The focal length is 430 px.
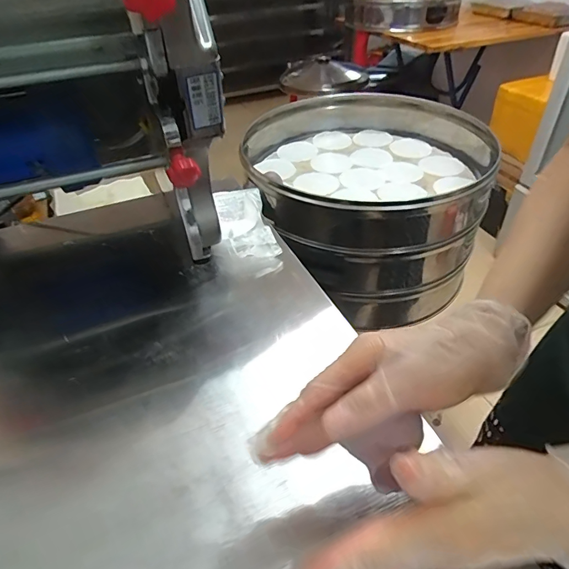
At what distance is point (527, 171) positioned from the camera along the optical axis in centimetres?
151.3

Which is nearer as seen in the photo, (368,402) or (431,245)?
(368,402)

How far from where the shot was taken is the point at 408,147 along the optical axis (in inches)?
39.95

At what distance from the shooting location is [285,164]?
0.98 meters

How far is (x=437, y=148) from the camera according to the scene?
1014mm

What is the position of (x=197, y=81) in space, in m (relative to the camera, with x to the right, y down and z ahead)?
(-0.084, -0.195, 0.414)

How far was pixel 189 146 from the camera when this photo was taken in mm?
457

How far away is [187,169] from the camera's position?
1.455 ft

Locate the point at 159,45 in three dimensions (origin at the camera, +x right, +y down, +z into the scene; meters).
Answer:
(-0.115, -0.218, 0.392)

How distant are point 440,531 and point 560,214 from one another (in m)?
0.24

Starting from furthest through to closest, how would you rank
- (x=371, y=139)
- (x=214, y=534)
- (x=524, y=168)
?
(x=524, y=168) → (x=371, y=139) → (x=214, y=534)

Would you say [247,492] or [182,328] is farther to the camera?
[182,328]

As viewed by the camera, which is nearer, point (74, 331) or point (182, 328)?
point (182, 328)

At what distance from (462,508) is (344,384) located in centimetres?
8.9

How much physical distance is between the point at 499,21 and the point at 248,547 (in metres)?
2.21

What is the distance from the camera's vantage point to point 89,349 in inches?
26.63

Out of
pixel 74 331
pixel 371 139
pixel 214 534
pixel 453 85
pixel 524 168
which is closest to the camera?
pixel 214 534

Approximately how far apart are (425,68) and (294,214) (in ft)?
6.77

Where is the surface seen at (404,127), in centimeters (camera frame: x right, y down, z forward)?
(30.6, -39.8, 108.9)

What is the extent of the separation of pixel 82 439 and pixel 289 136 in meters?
0.81

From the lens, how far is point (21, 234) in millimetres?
669

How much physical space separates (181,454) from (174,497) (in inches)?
1.40

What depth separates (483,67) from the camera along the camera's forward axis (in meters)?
1.95
